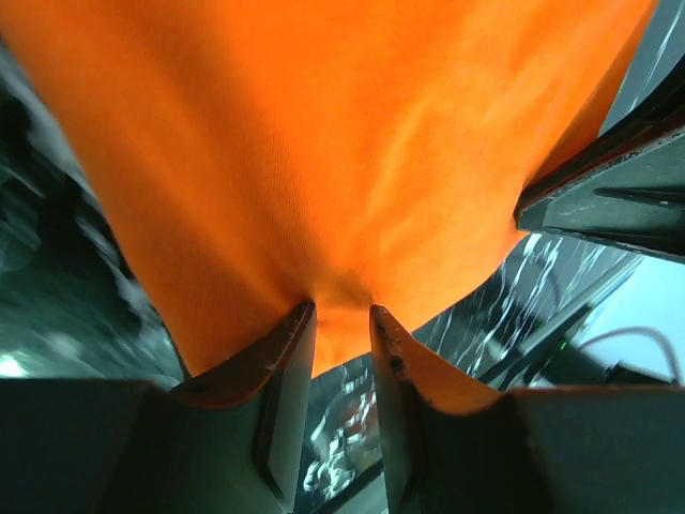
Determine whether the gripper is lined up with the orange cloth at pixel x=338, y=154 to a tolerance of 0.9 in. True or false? False.
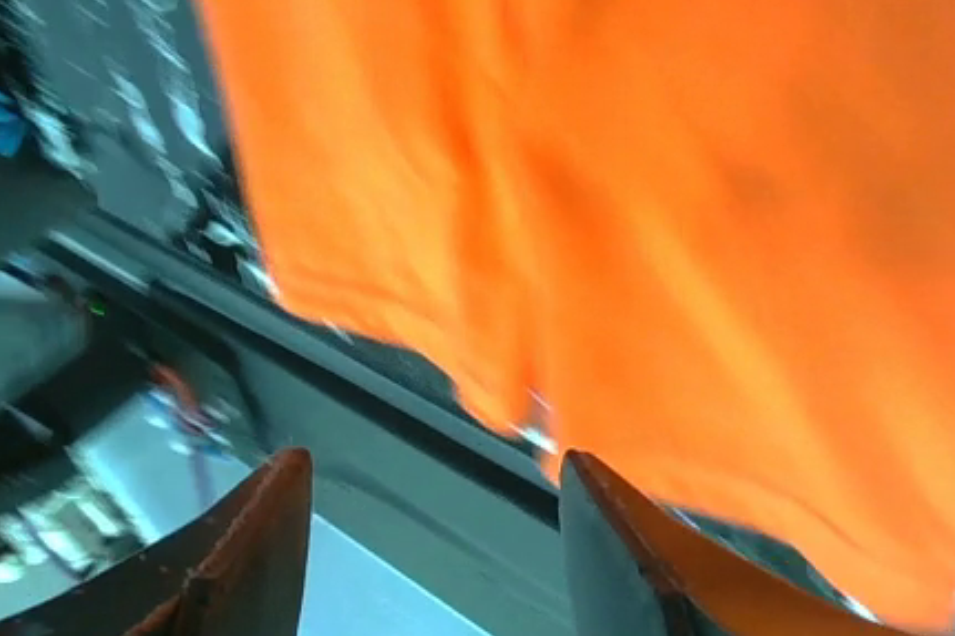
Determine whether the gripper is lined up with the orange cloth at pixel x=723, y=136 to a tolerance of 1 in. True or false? False.
